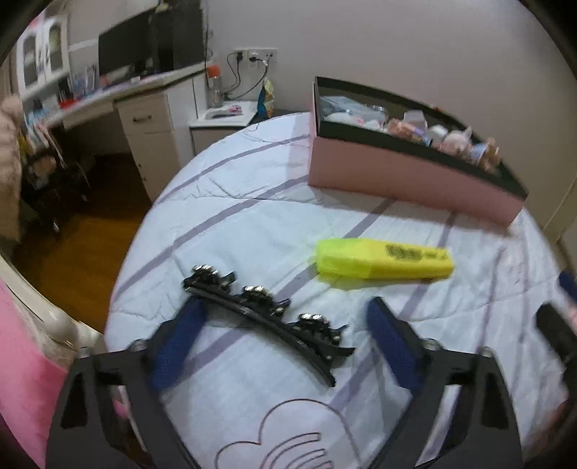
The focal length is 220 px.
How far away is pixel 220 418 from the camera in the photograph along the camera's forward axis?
72 millimetres

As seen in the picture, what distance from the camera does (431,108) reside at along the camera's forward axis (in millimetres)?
286

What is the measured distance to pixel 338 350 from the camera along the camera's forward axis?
91 mm

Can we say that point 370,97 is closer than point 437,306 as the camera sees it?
No

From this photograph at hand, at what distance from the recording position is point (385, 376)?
0.088 metres

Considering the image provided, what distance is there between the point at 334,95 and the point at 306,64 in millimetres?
977

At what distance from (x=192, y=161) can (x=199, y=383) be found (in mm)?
198

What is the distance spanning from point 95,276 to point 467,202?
1.394 meters

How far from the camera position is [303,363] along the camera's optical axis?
3.67 inches

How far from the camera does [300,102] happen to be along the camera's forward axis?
114.2 centimetres

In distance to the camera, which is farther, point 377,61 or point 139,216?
point 139,216

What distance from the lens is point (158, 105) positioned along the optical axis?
70.2 centimetres

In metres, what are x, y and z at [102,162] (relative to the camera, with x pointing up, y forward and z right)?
(0.741, 1.558, -1.777)

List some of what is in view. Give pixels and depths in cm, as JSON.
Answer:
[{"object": "black hair clip", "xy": [267, 318], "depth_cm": 9.8}, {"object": "striped bedspread", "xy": [252, 224], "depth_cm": 14.9}, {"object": "yellow highlighter", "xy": [384, 263], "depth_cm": 11.9}]

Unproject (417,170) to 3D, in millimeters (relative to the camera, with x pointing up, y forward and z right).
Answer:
(56, 157, 113)

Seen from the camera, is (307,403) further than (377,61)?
No

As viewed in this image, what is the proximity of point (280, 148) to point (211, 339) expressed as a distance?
0.632ft

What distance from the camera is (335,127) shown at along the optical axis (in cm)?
14.5
